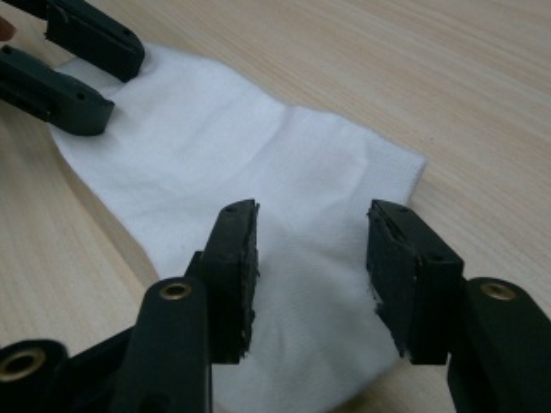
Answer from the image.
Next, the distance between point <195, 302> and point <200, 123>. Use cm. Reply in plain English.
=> The Euclidean distance from point <195, 302> to point <200, 123> measures 11 cm.
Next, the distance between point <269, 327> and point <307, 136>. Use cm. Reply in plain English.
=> The Euclidean distance from point <269, 327> to point <307, 136> measures 6 cm.
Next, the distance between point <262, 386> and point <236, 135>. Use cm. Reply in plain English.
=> The Euclidean distance from point <262, 386> to point <236, 135> measures 9 cm.
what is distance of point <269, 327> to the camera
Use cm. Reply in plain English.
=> Along the camera's viewing axis, point <269, 327> is 9 cm out.
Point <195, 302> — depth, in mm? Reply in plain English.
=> The z-distance from the camera to point <195, 302> is 64 mm.
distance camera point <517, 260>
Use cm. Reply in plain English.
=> Point <517, 260> appears at a camera distance of 12 cm.
